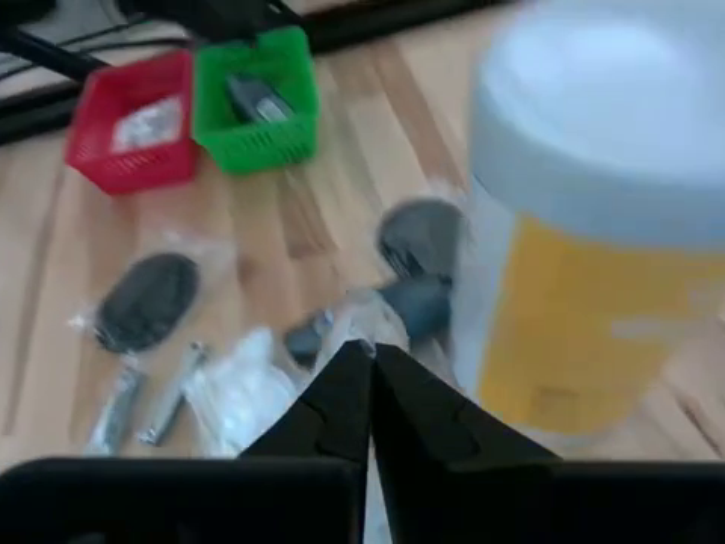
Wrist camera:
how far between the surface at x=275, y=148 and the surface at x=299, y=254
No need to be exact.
0.11 metres
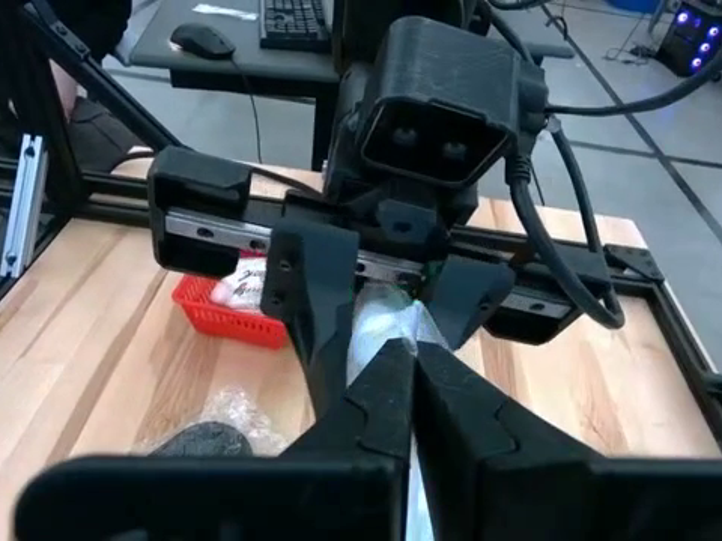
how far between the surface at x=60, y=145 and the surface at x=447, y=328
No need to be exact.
0.52 metres
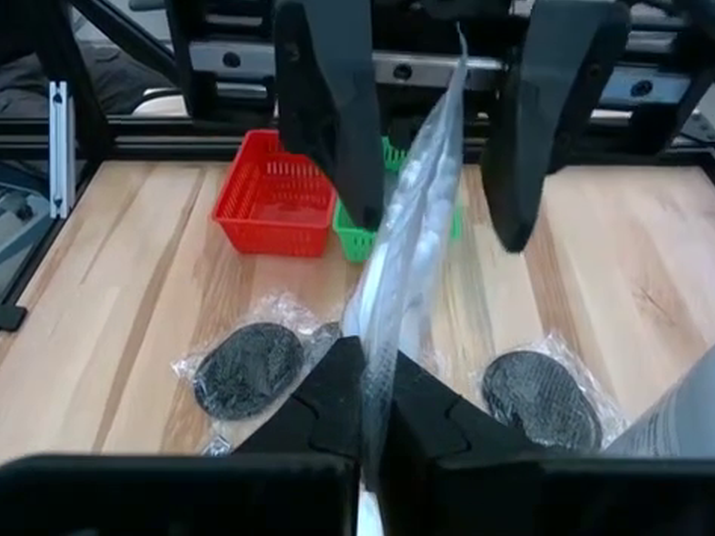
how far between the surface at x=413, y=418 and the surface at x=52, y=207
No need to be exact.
0.59 metres
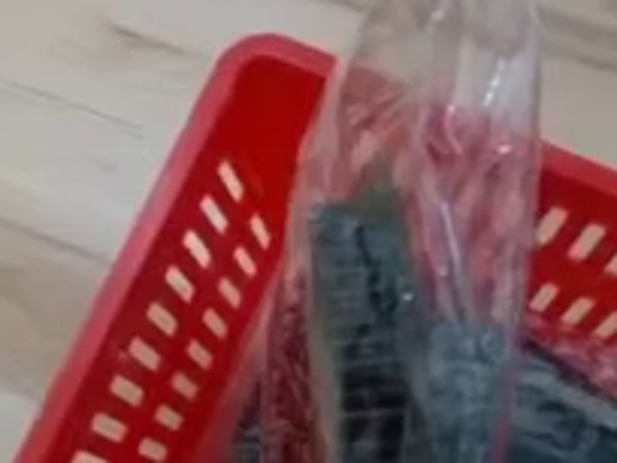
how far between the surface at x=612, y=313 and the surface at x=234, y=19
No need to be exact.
0.11 metres
